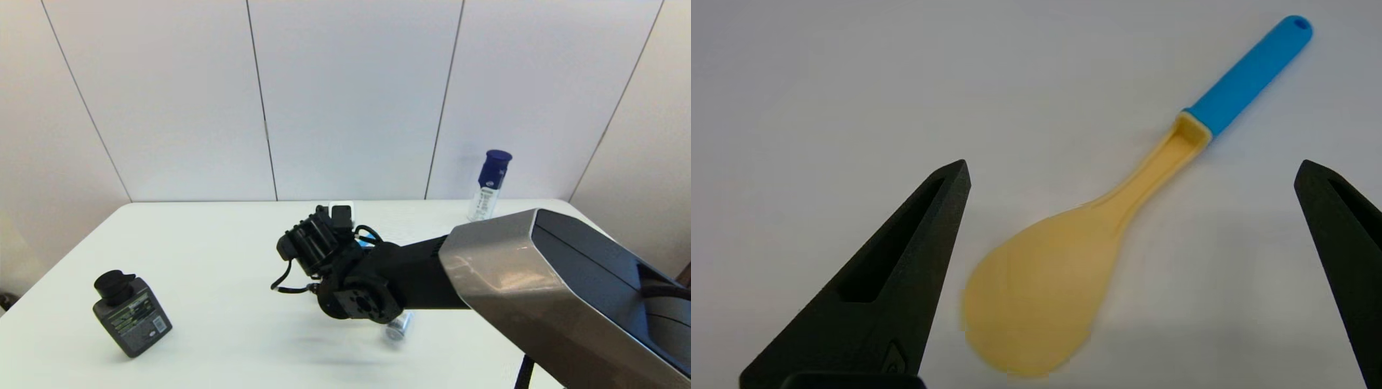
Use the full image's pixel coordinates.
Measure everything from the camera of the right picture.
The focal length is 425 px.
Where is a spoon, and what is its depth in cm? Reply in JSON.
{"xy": [1091, 241], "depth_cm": 18.2}
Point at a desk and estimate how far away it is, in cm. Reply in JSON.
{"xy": [801, 52], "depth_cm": 22.6}
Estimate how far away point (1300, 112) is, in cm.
20.8
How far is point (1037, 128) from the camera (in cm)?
20.7
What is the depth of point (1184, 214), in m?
0.190
